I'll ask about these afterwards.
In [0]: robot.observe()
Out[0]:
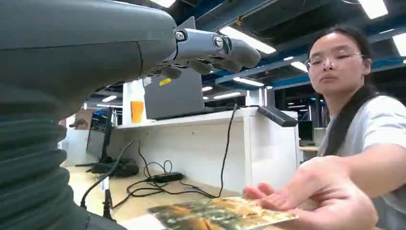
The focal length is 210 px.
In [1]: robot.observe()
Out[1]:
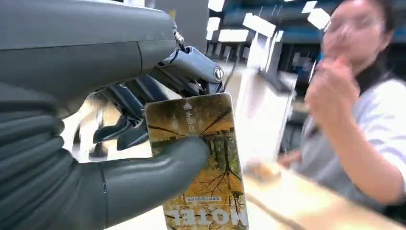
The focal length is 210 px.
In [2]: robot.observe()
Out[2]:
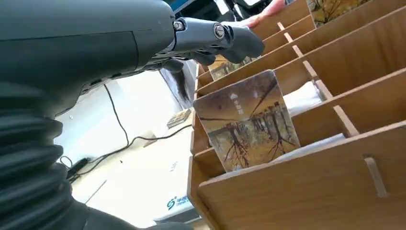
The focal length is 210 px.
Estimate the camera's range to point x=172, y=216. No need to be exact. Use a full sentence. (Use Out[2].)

Point x=172, y=216 is at a depth of 19 cm.

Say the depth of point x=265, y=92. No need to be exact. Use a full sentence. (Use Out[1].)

The distance from the camera to point x=265, y=92 comes out to 43 cm.

